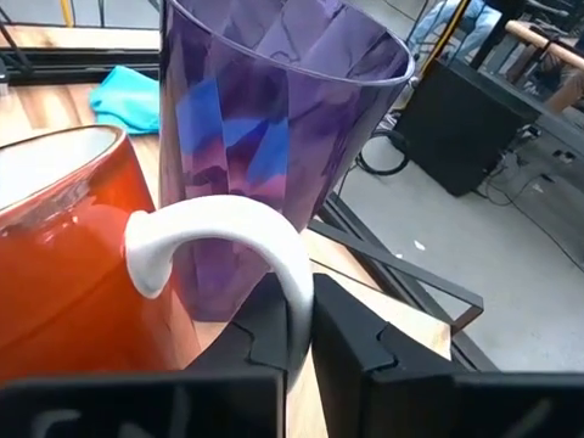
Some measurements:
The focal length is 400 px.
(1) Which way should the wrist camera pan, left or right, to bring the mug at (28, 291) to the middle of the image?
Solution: left
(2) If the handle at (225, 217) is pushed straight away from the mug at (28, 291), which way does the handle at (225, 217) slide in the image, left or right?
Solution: right
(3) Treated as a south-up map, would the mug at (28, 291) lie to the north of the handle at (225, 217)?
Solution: yes
